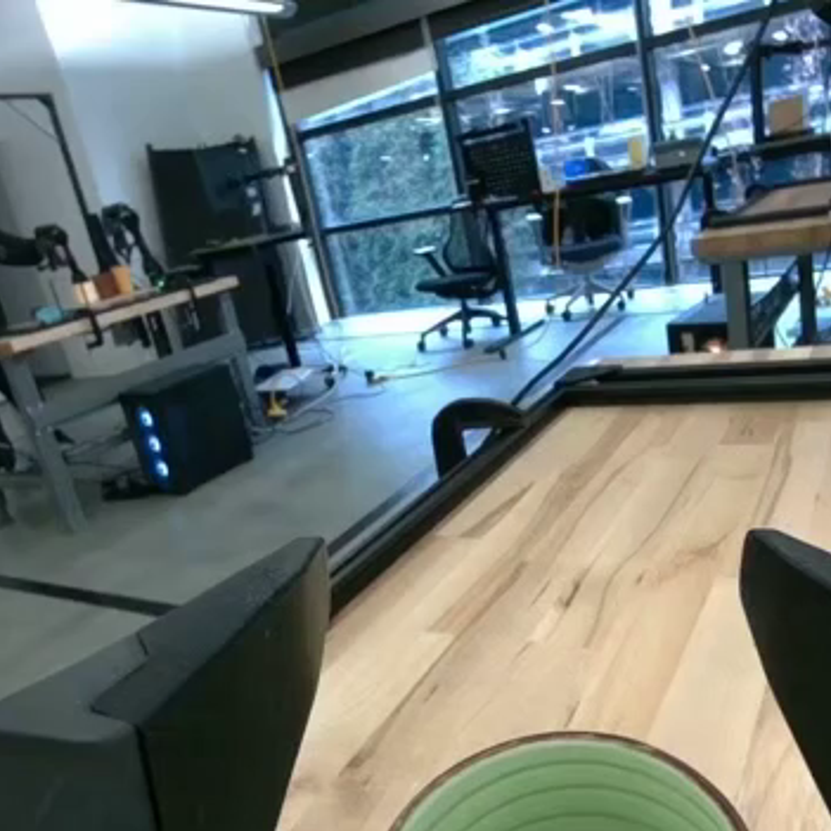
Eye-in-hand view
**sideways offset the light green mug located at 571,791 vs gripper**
20 millimetres to the right

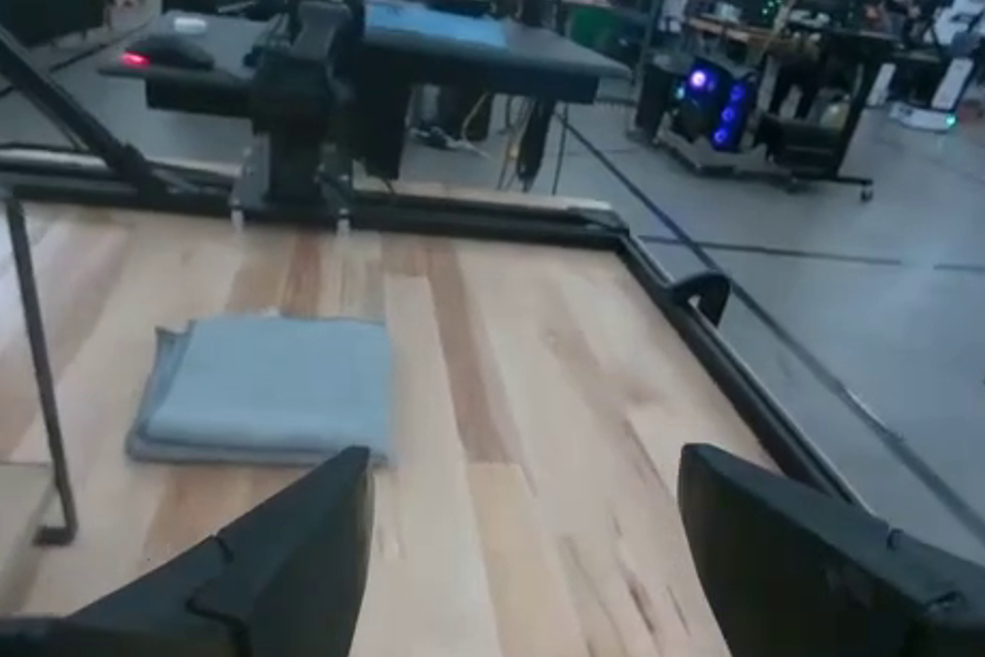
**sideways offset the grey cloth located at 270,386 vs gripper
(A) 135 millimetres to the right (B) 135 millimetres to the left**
B

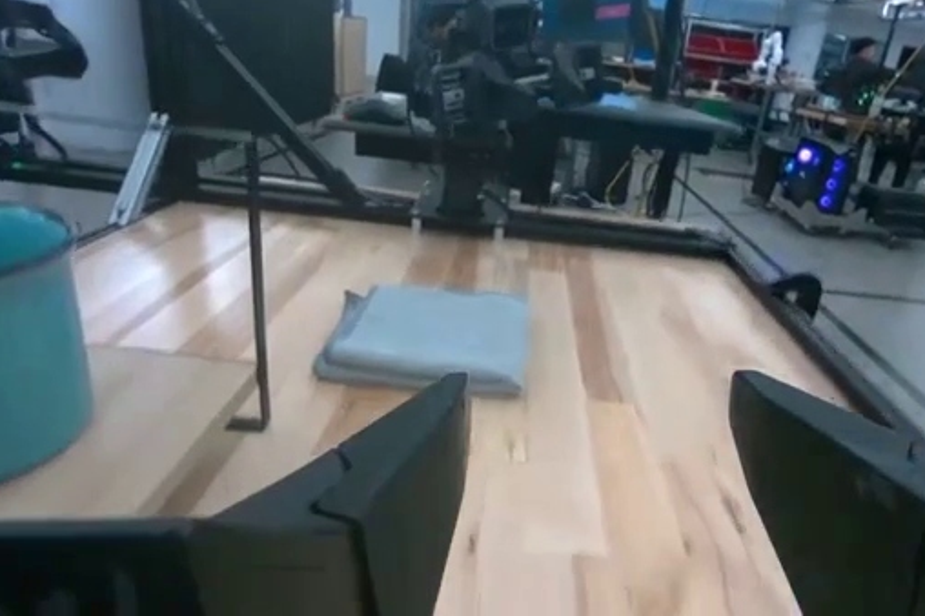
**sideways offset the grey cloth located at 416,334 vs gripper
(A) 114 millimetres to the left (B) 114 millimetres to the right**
A

